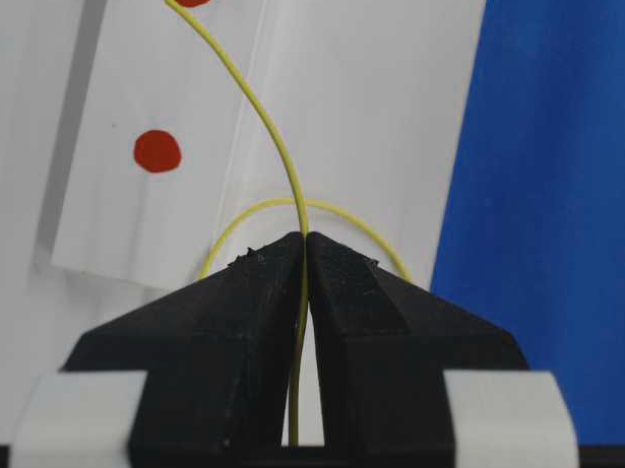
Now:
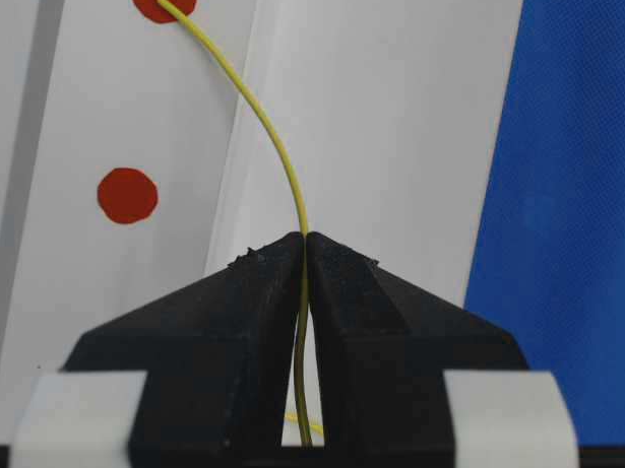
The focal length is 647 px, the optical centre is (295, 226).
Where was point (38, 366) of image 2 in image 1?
[112, 125]
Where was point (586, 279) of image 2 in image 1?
[563, 96]
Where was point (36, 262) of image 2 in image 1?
[114, 38]
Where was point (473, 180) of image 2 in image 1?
[468, 8]
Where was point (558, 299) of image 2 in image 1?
[539, 112]
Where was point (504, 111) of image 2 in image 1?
out of view
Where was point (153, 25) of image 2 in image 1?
out of view
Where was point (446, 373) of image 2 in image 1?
on the gripper
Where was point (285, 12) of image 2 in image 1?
out of view
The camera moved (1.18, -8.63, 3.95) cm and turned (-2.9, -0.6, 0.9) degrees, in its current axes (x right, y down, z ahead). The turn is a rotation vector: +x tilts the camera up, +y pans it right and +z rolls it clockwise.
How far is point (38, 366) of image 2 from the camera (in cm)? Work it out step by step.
Same point in image 1: (112, 125)
Lens distortion: small
Without the rotation = (112, 125) rotated by (2.9, 0.6, -0.9) degrees = (116, 94)
Disparity in y = 94 − 366 = -272 px
Pixels from centre = 94 − 226 = -132 px
Depth = (focal length × move down − pixels from centre × move ahead) / disparity = (647 × (-8.63) − (-132) × 3.95) / (-272) = (-5583.61 − (-521.4)) / (-272) = -5062.21 / (-272) = 18.6 cm
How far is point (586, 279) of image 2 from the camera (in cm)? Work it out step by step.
Same point in image 1: (563, 96)
Lens distortion: small
Without the rotation = (563, 96) rotated by (2.9, 0.6, -0.9) degrees = (572, 57)
Disparity in y = 57 − 279 = -222 px
Pixels from centre = 57 − 226 = -169 px
Depth = (focal length × move down − pixels from centre × move ahead) / disparity = (647 × (-8.63) − (-169) × 3.95) / (-222) = (-5583.61 − (-667.55)) / (-222) = -4916.06 / (-222) = 22.1 cm
